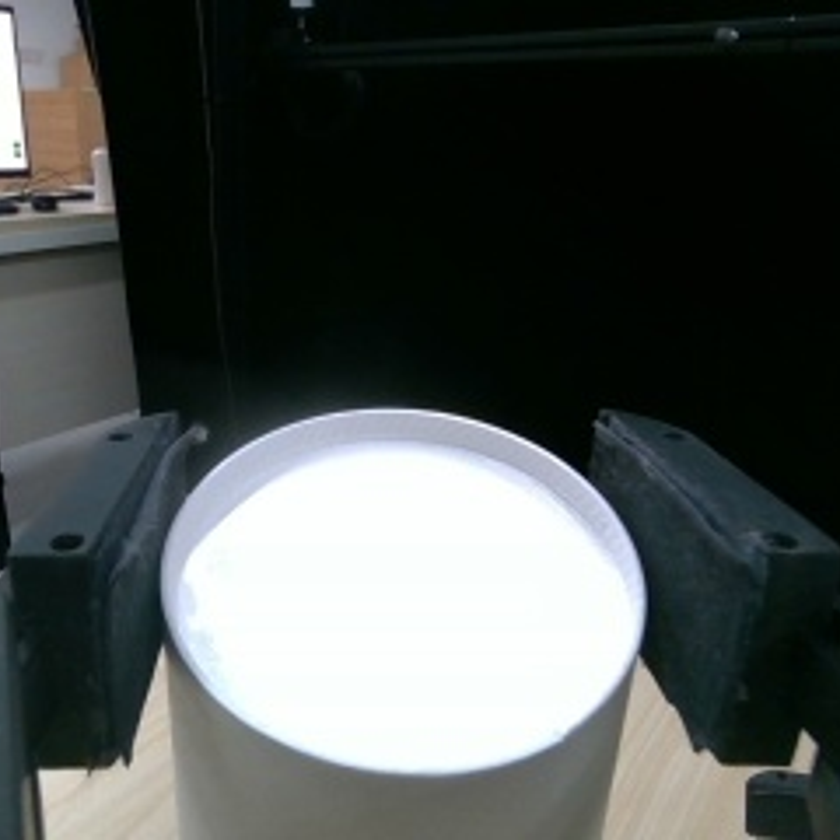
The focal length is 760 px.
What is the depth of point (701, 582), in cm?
7.9
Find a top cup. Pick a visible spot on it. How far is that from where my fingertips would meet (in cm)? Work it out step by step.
Where the fingertips would meet: at (380, 470), depth ≈ 11.4 cm
Top cup: at (404, 596), depth ≈ 8.3 cm
Ahead = object depth − fingertip depth = 8.3 − 11.4 = -3.1 cm
Right of the fingertips ≈ 0.0 cm
Down from the fingertips ≈ 1.2 cm
Straight-line distance = √(ahead² + right² + down²) = √((-3.1)² + 0.0² + 1.2²) = 3.3 cm
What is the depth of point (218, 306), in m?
1.52
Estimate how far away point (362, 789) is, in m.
0.07
